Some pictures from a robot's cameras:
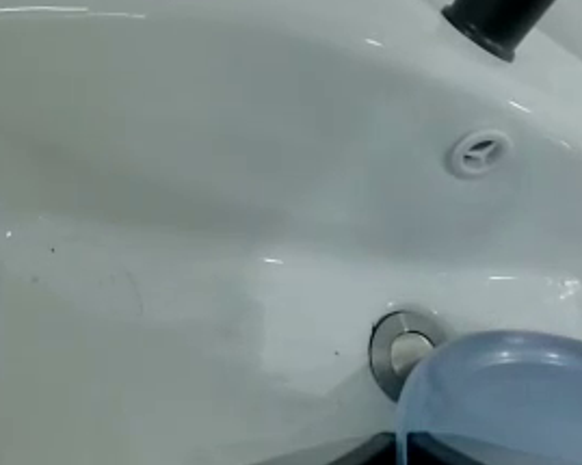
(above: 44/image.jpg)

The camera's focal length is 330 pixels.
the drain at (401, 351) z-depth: 17.4 cm
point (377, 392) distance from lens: 16.1 cm
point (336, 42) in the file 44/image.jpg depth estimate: 11.7 cm
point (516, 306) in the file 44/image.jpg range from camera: 20.3 cm
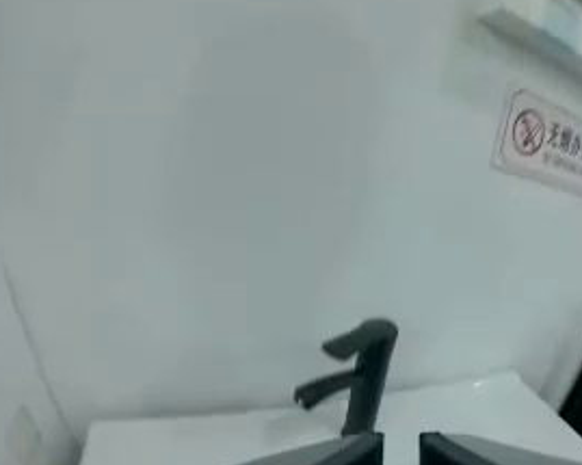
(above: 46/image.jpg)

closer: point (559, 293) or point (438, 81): Point (438, 81)
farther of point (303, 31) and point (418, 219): Point (418, 219)
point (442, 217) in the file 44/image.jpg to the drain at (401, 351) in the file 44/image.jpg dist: 8.3 cm
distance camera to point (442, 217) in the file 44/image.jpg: 17.4 cm
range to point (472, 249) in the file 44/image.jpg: 19.2 cm
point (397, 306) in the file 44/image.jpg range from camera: 18.6 cm
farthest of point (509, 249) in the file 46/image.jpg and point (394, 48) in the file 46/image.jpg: Point (509, 249) in the file 46/image.jpg
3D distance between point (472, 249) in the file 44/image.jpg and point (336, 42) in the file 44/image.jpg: 15.3 cm
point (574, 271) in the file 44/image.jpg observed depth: 21.3 cm
